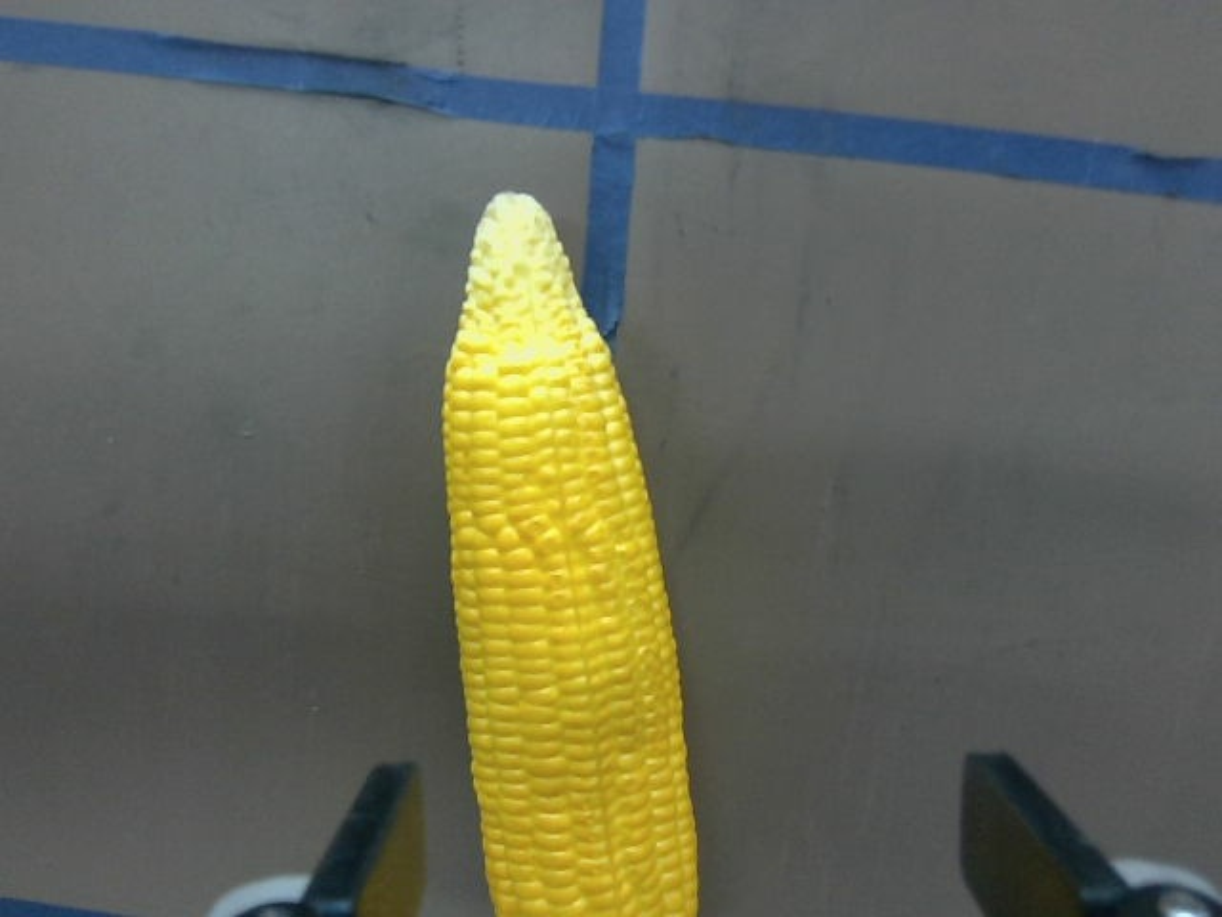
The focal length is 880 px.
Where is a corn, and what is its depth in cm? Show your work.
Position in the image: (569, 669)
Edge pixels: (453, 570), (656, 548)
Apparent span = sqrt((656 - 453)^2 + (570 - 548)^2) = 204 px
True span ≈ 4.6 cm
Depth = focal length * true span / apparent span = 880 * 4.6 / 204 = 19.8 cm
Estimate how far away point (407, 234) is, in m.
0.217
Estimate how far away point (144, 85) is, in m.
0.213
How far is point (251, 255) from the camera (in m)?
0.220
